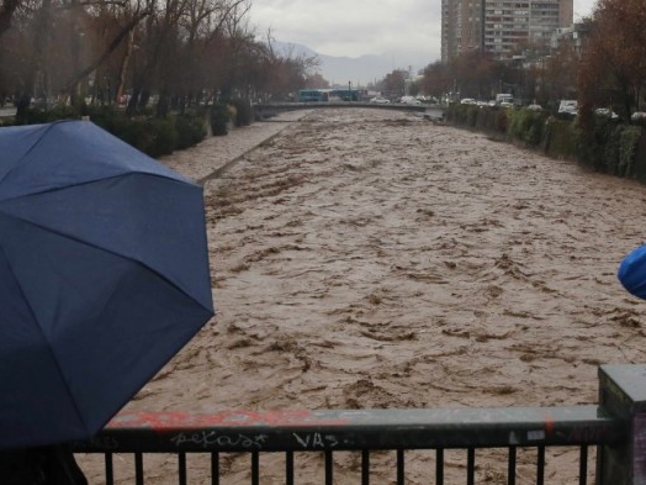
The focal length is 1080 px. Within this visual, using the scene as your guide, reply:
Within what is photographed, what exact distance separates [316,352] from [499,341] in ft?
7.71

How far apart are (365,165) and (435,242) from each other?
22.0 m

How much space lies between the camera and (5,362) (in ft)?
8.66

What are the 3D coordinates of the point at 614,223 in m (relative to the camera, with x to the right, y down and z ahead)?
(6.96, -0.44, 25.50)

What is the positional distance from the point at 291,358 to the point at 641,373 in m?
9.45

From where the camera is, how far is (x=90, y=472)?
862 cm

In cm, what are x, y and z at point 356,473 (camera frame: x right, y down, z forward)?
(27, 185, 871)

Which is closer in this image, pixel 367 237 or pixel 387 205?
pixel 367 237

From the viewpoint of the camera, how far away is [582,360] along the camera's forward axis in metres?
12.5

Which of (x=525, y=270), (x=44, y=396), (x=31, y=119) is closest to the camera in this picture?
(x=44, y=396)

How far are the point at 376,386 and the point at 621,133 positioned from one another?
29.3 m

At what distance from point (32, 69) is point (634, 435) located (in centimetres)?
3627

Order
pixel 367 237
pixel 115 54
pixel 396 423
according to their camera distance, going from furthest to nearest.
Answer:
pixel 115 54 > pixel 367 237 > pixel 396 423

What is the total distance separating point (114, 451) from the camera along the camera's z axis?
3.27 metres

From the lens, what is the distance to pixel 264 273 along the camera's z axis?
61.2ft

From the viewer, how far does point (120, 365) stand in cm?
278

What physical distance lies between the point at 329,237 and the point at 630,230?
6999 mm

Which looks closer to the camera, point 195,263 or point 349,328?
point 195,263

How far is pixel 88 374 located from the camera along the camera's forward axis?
2711mm

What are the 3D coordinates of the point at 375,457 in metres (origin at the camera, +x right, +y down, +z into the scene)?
(0.44, 1.80, 9.08)

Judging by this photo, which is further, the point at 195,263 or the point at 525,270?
the point at 525,270

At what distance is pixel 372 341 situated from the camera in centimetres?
1349

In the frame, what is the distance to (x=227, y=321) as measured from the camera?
14.8 m
